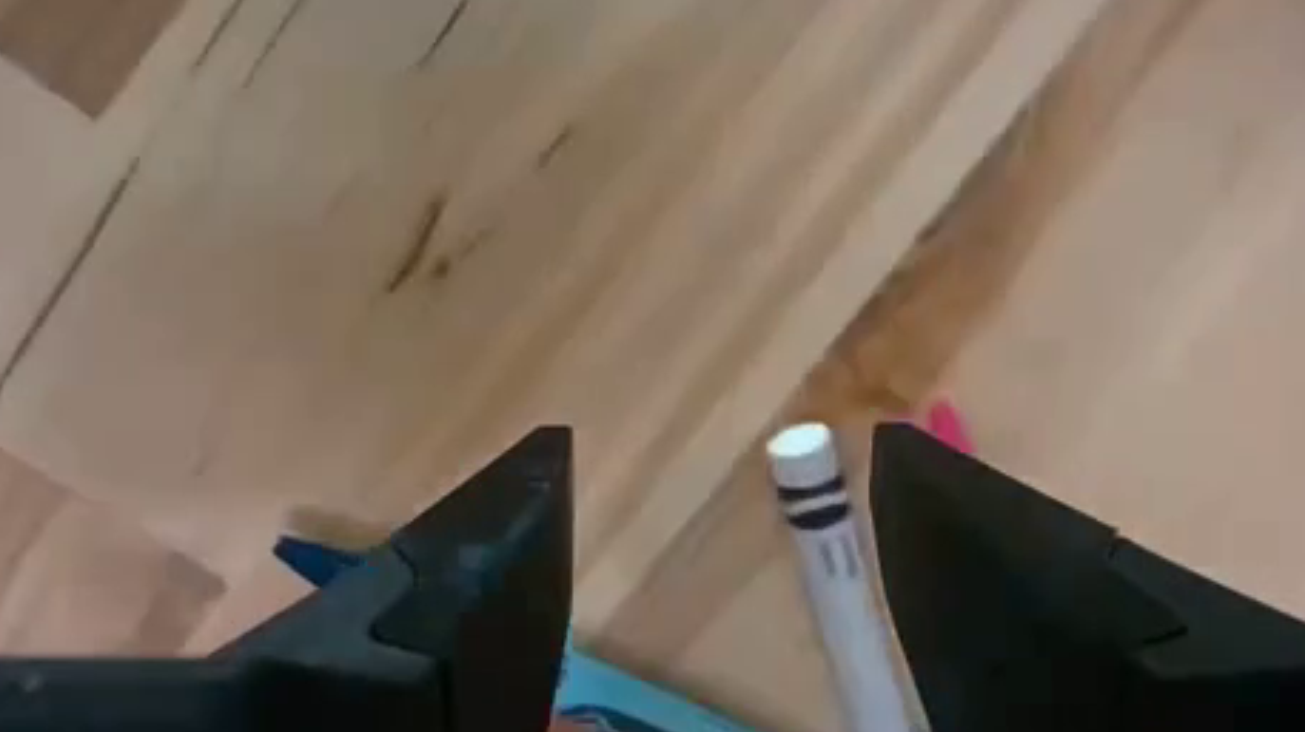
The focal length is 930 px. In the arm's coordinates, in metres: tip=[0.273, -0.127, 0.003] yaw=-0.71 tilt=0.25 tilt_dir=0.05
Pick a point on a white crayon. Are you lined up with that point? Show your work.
White crayon: pixel (802, 448)
Going straight down, the gripper lands at: (702, 434)
Error right in the picture ~ 0.014 m
Error up in the picture ~ -0.002 m
Picture right, in the arm's axes = (cos(yaw), sin(yaw)) = (cos(-0.71), sin(-0.71)) = (0.758, -0.652)
Picture up, in the arm's axes = (-sin(yaw), cos(yaw)) = (0.652, 0.758)
Move = error right * picture right + error up * picture up = 0.014 * (0.758, -0.652) + (-0.002) * (0.652, 0.758) = (0.009, -0.011) m
New position = tip + move = (0.273, -0.127) + (0.009, -0.011) = (0.282, -0.138) m
Distance to move = sqrt(0.009**2 + (-0.011)**2) = 0.014 m
Lined up (within 0.02 m)? 0.014 < 0.02, so yes
